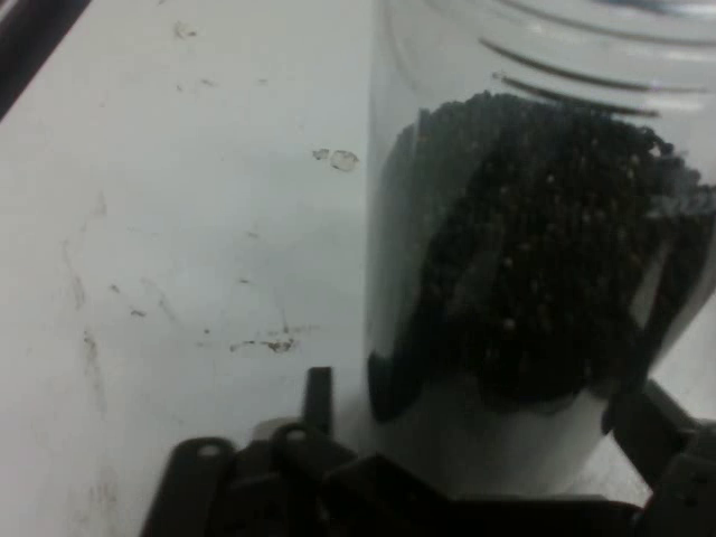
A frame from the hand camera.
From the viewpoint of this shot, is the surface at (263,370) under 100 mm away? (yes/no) No
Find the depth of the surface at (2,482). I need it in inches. Approximately 8.1 in.
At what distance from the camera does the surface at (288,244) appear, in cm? Somewhere near 26.4 cm.
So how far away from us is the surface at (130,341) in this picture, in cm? I'd say 23.6 cm.
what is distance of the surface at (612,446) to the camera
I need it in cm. Approximately 21.4 cm.
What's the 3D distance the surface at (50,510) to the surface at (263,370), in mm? It's about 75 mm.
